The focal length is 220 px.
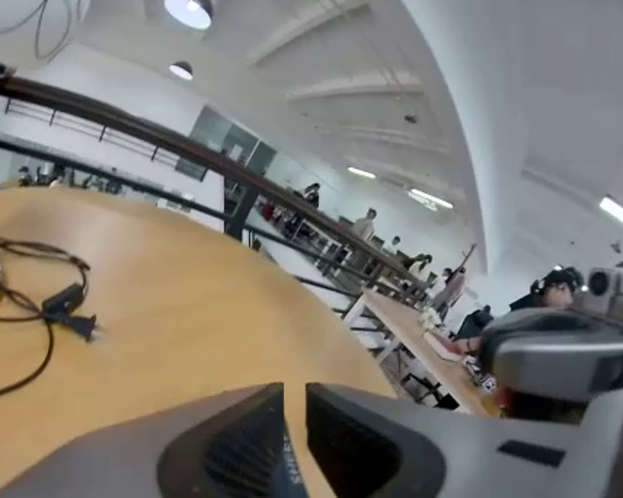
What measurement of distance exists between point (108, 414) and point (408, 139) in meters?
5.196

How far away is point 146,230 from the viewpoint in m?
0.449

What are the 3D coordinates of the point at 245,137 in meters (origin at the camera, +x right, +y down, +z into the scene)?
(-1.798, -3.205, 5.829)

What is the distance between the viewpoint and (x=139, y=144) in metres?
4.241

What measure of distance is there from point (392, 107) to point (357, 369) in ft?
14.749

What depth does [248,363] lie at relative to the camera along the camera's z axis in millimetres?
289

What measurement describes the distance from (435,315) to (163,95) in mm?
6493

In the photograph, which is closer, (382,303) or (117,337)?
(117,337)

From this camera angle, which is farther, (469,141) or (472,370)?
(469,141)

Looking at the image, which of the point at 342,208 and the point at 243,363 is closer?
the point at 243,363

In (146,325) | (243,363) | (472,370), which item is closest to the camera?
(146,325)

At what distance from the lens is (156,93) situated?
154.44 inches

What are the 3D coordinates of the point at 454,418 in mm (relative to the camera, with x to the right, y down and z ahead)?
(45, 49, 49)

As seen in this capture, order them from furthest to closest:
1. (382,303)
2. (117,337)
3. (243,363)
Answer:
(382,303) > (243,363) > (117,337)

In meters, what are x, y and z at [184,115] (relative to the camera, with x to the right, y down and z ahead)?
(-3.028, -3.418, 4.596)

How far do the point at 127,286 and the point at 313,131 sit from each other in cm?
700.0

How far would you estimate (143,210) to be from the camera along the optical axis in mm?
540

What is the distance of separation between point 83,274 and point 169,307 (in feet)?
0.452

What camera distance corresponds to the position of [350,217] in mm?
6301

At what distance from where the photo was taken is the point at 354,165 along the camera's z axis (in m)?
6.460

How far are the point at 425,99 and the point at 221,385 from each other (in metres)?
4.124

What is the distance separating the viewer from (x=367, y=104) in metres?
4.001

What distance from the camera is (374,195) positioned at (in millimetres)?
6210
